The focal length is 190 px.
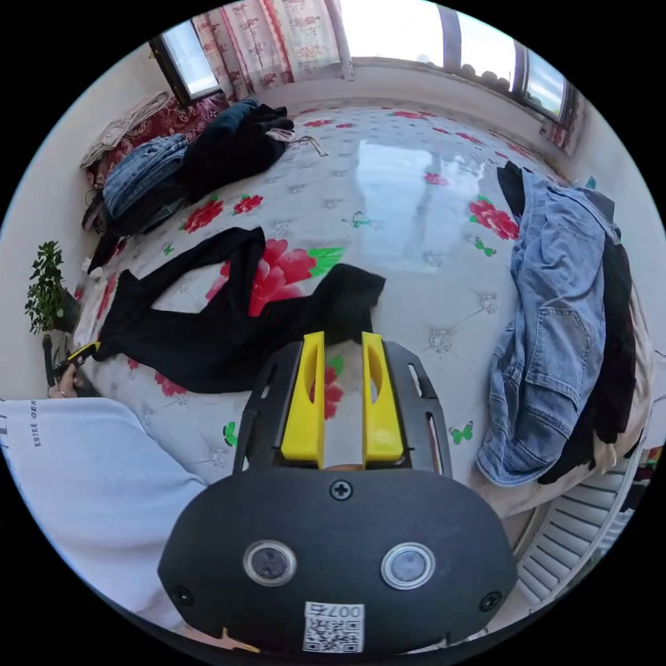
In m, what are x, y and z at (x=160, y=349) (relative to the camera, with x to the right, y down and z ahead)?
(-0.376, 0.022, 0.324)

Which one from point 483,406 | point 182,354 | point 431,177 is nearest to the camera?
point 483,406

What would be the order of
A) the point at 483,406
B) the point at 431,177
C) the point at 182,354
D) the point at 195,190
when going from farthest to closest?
the point at 195,190
the point at 431,177
the point at 182,354
the point at 483,406

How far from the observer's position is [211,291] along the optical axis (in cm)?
36.0

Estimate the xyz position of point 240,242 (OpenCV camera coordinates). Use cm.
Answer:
(-20.1, -20.8, 36.3)

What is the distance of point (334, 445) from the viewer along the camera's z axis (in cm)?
24.9

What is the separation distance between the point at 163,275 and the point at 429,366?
0.638 metres

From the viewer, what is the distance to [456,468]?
0.216 meters

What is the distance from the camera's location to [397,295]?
0.305m

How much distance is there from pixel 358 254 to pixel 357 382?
22.9cm

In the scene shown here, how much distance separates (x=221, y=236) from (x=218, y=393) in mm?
368

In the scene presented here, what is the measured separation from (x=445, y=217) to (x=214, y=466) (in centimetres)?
68.0

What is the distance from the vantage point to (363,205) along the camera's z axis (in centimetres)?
38.4

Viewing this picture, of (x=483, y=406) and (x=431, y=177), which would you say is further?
(x=431, y=177)

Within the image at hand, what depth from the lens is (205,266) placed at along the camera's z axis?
15.30 inches

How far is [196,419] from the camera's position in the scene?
0.914 feet

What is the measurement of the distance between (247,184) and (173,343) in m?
0.550

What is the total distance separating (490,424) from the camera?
0.709 ft

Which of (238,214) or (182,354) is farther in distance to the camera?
(238,214)

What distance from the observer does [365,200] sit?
15.32 inches

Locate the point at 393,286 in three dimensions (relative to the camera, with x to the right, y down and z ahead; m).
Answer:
(0.101, -0.089, 0.311)

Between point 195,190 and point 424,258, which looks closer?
point 424,258
